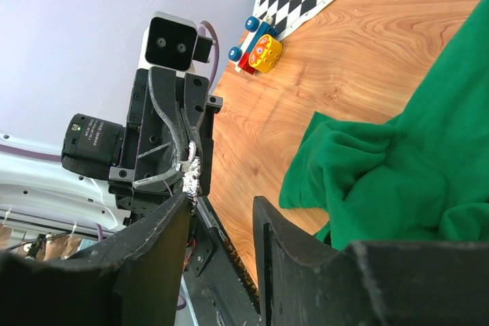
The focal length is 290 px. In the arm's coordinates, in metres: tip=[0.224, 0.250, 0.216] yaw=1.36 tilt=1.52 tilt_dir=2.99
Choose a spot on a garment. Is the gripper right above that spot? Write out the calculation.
Garment: pixel (424, 151)
Where the gripper would land: (342, 240)
Gap right in the picture ~ 0.045 m
Gap up in the picture ~ 0.088 m
Picture right, in the arm's axes = (cos(yaw), sin(yaw)) = (cos(1.36), sin(1.36)) = (0.209, 0.978)
Picture up, in the arm's axes = (-sin(yaw), cos(yaw)) = (-0.978, 0.209)
Move = gap right * picture right + gap up * picture up = 0.045 * (0.209, 0.978) + 0.088 * (-0.978, 0.209) = (-0.077, 0.062) m
New position = tip + move = (0.224, 0.250) + (-0.077, 0.062) = (0.147, 0.312) m
Distance to move = sqrt((-0.077)**2 + 0.062**2) = 0.099 m
Lined up (within 0.02 m)? 0.099 >= 0.02, so no
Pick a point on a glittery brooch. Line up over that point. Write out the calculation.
Glittery brooch: pixel (191, 174)
Where the gripper would land: (342, 240)
Gap right in the picture ~ -0.003 m
Gap up in the picture ~ 0.009 m
Picture right, in the arm's axes = (cos(yaw), sin(yaw)) = (cos(1.36), sin(1.36)) = (0.209, 0.978)
Picture up, in the arm's axes = (-sin(yaw), cos(yaw)) = (-0.978, 0.209)
Move = gap right * picture right + gap up * picture up = -0.003 * (0.209, 0.978) + 0.009 * (-0.978, 0.209) = (-0.009, -0.001) m
New position = tip + move = (0.224, 0.250) + (-0.009, -0.001) = (0.215, 0.249) m
Distance to move = sqrt((-0.009)**2 + (-0.001)**2) = 0.009 m
Lined up before the move (within 0.02 m)? 0.009 < 0.02, so yes
